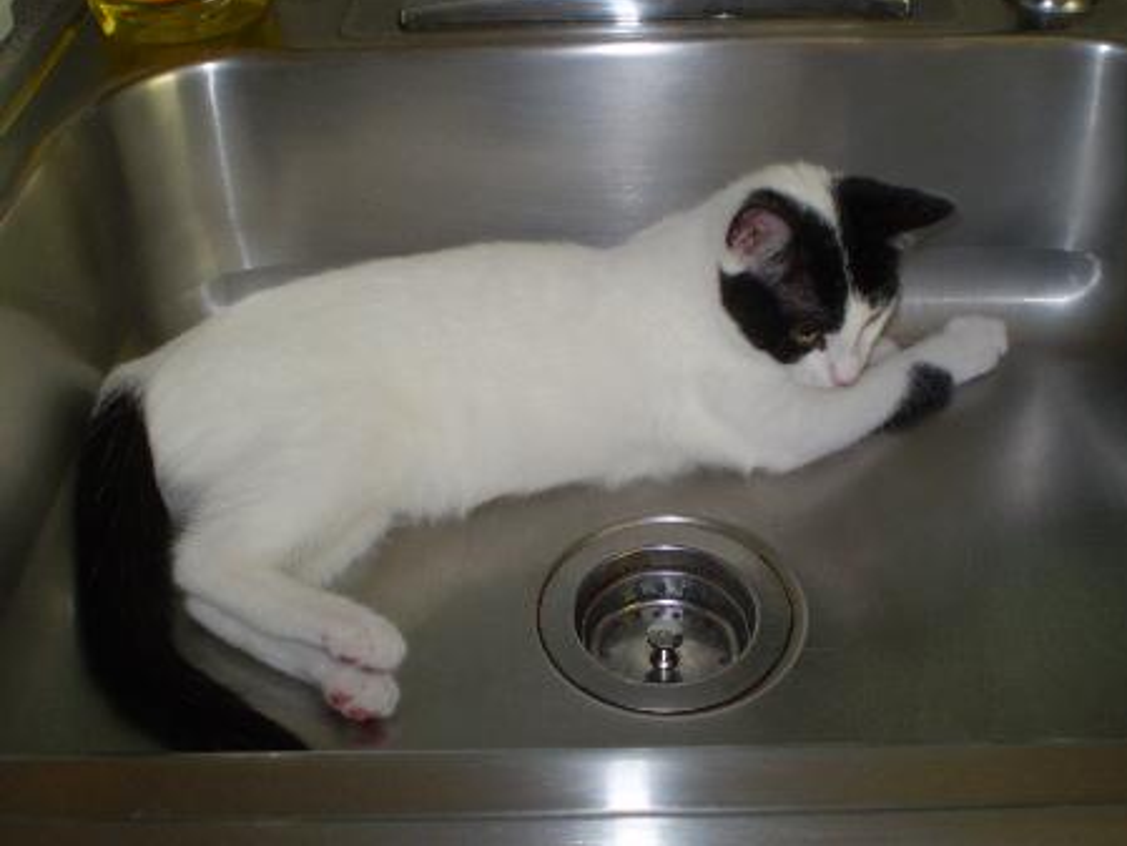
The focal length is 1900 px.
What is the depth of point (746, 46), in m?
0.893
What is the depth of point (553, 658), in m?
0.792
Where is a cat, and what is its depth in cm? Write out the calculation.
Pixel: (475, 420)
Endpoints: (84, 571), (950, 209)
Apparent size = √((950 − 84)² + (571 − 209)²) = 939 px
True size ≈ 42.1 cm
Distance = focal length × true size / apparent size = 1900 × 42.1 / 939 = 85.2 cm
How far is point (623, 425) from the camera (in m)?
0.885
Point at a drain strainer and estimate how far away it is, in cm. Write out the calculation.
Pixel: (666, 616)
Endpoints: (540, 616), (791, 616)
Apparent size = 791 − 540 = 251 px
True size ≈ 11.0 cm
Distance = focal length × true size / apparent size = 1900 × 11.0 / 251 = 83.3 cm
